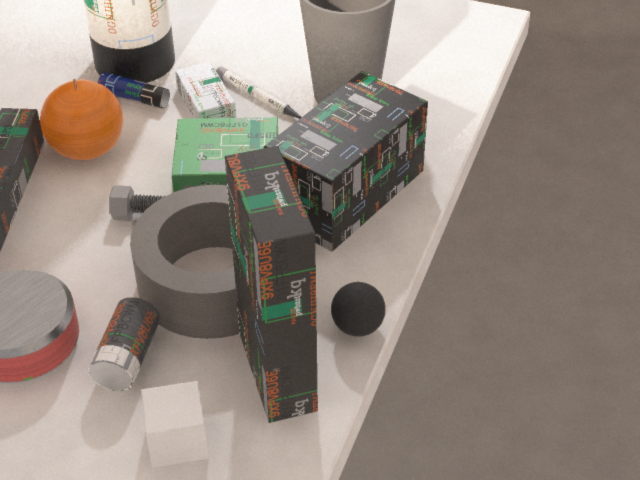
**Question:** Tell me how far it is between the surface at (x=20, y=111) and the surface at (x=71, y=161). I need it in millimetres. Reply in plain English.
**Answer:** The straight-line distance between the surface at (x=20, y=111) and the surface at (x=71, y=161) is 59 millimeters.

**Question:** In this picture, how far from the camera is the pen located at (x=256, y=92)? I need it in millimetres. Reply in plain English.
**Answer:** The pen located at (x=256, y=92) lies at roughly 1055 millimeters from the camera.

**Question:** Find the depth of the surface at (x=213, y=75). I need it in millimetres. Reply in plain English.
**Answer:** Along the camera's viewing axis, the surface at (x=213, y=75) is 1053 millimeters out.

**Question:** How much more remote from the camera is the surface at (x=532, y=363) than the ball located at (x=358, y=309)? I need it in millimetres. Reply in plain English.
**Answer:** The depth gap between the ball located at (x=358, y=309) and the farther surface at (x=532, y=363) is 1094 millimeters.

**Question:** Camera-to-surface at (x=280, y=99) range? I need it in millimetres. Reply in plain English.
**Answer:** The camera sees the surface at (x=280, y=99) at a depth of 1061 millimeters.

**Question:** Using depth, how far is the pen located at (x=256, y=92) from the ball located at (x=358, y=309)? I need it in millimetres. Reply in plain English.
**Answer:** The pen located at (x=256, y=92) and the ball located at (x=358, y=309) sit about 304 millimeters from each other.

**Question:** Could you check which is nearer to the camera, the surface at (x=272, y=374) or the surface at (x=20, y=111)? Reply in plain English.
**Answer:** When the surface at (x=272, y=374) and the surface at (x=20, y=111) are compared by distance to the camera, the closer is the surface at (x=272, y=374).

